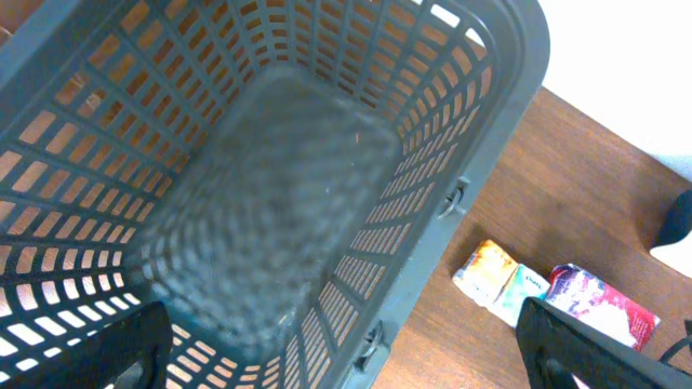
how much further back is the spot at pixel (80, 259) compared to the spot at pixel (114, 344)
(in millimetres) Answer in a sentence.
Answer:
The spot at pixel (80, 259) sits deeper in the scene than the spot at pixel (114, 344), by 287 mm.
is the spot at pixel (223, 141) closer than 260 mm to the camera
Reply YES or NO.
Answer:
NO.
How far away from the viewer does the spot at pixel (184, 313) sit, in millimetres? Answer in a sentence.
Answer:
In this image, the depth of the spot at pixel (184, 313) is roughly 440 mm.
Estimate depth: the spot at pixel (229, 64). (in millimetres) Answer in a sentence.
Answer:
Seen from the camera, the spot at pixel (229, 64) lies at a depth of 421 mm.
What is the distance between the spot at pixel (229, 64) and the spot at pixel (223, 141), measured point to point, in millimetres? Answer in a sentence.
Answer:
Going straight from the spot at pixel (229, 64) to the spot at pixel (223, 141) covers 105 mm.
What is the depth value of the spot at pixel (189, 239), in millimetres? Answer in a sentence.
Answer:
The estimated depth of the spot at pixel (189, 239) from the camera is 454 mm.
